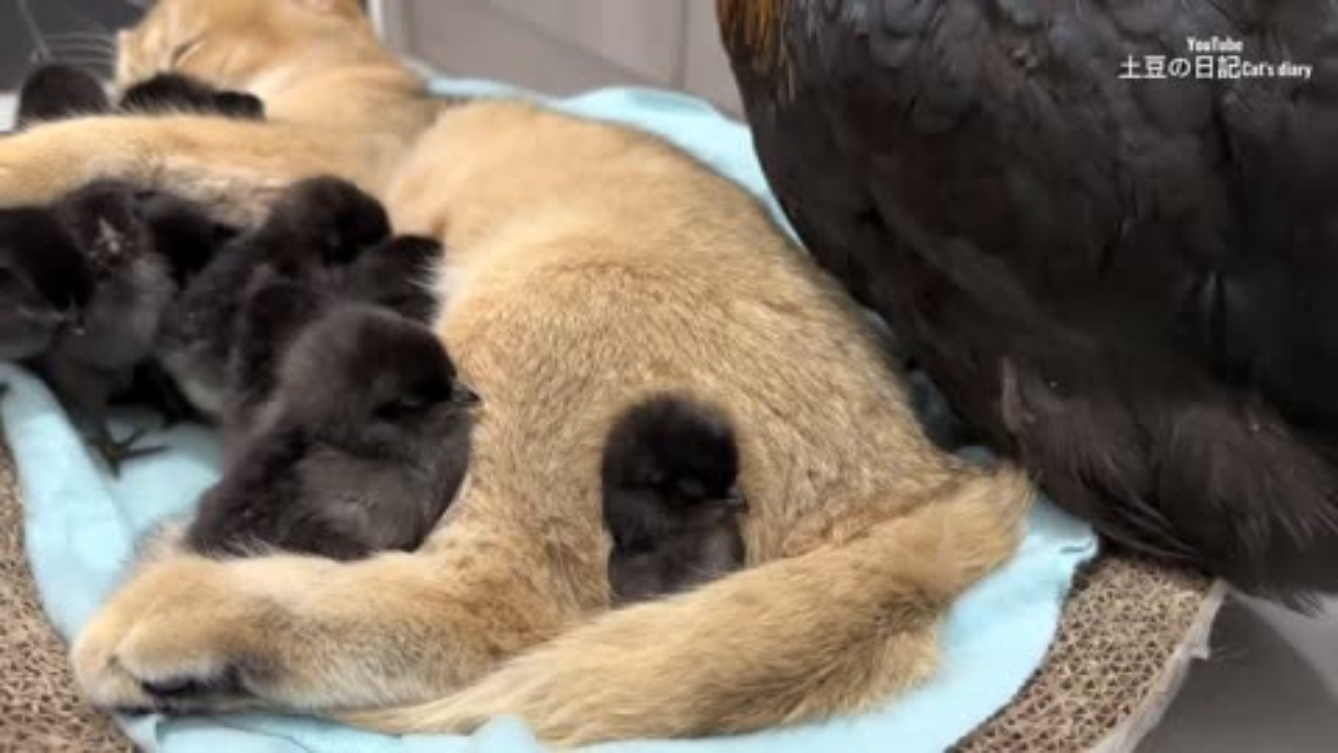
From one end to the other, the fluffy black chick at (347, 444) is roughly 9.0 cm.
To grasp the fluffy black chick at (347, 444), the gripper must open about 6.4 cm.
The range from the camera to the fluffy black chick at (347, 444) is 64.8 cm.
